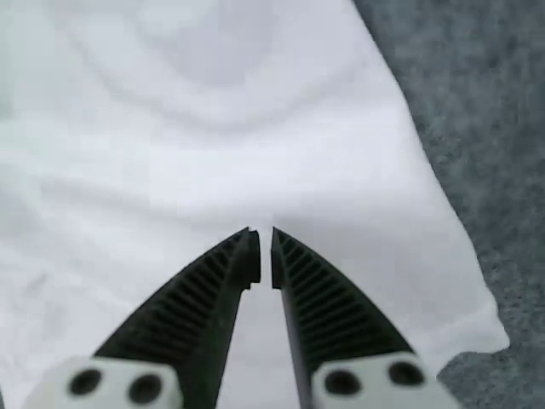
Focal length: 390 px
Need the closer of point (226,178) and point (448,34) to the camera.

The nearer one is point (448,34).

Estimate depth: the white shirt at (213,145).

The white shirt at (213,145) sits about 141 millimetres away.

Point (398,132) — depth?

It's 136 millimetres away.

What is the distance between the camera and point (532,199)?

146 millimetres from the camera.

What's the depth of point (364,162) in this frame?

Somewhere near 141 millimetres.

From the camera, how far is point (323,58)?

Its depth is about 127 millimetres.

